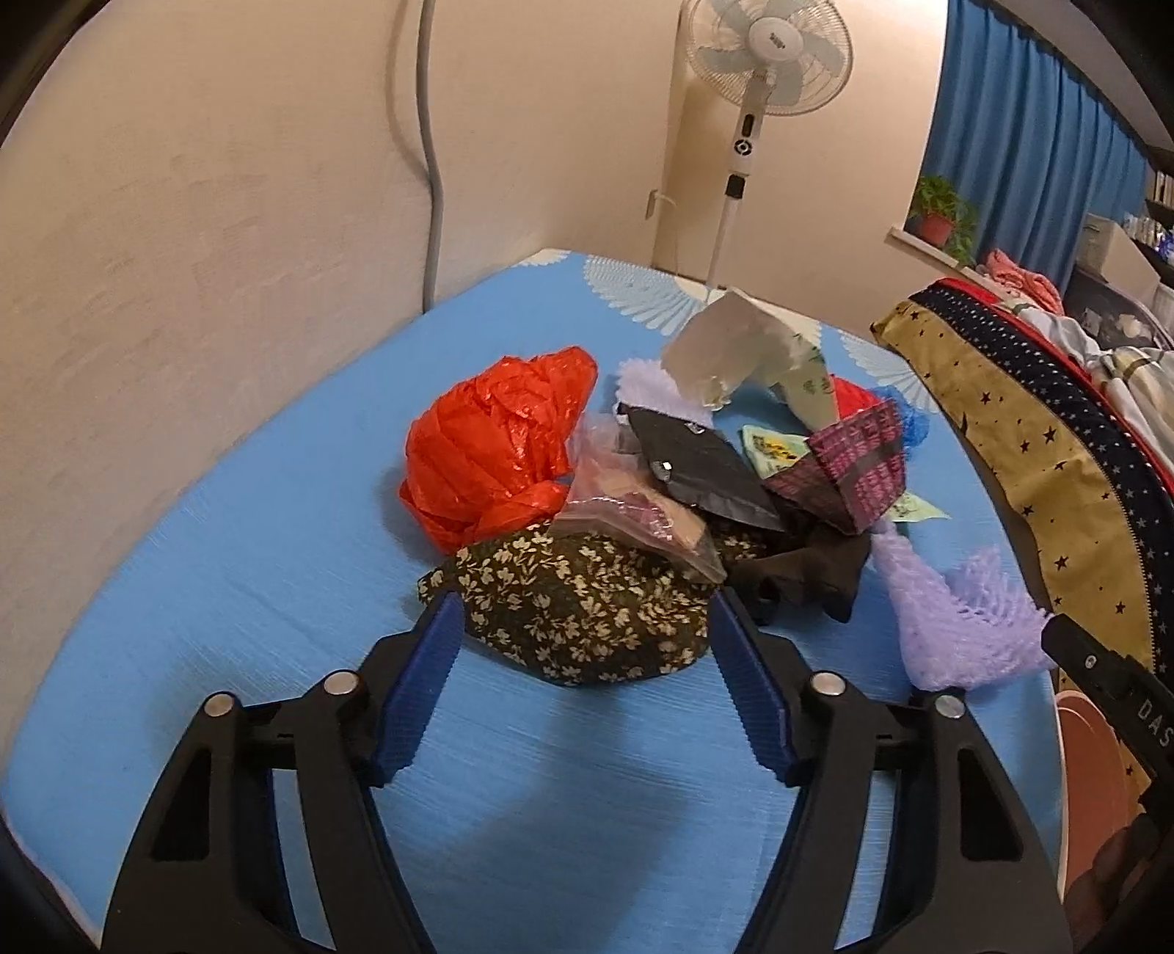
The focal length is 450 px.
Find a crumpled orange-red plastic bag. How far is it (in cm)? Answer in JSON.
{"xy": [491, 448], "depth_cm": 15.3}
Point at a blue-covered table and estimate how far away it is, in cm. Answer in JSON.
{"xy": [221, 587], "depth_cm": 13.4}
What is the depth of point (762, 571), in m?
0.157
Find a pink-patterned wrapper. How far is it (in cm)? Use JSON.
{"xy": [858, 470], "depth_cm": 18.4}
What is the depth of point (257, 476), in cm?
17.6
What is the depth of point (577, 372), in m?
0.198
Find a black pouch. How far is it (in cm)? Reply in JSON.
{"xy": [697, 462], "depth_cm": 18.0}
